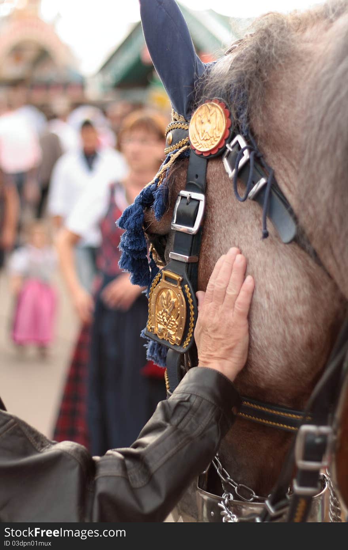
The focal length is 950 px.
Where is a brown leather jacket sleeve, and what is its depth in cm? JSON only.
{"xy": [165, 452], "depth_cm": 130.6}
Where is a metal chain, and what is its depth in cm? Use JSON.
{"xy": [333, 502], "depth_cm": 153.6}
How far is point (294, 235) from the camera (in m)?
1.271
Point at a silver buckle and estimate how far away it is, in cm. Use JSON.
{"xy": [302, 443], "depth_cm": 122.3}
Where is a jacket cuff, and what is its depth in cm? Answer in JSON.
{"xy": [211, 389], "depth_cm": 134.5}
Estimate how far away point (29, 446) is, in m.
1.354
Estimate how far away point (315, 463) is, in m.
1.219
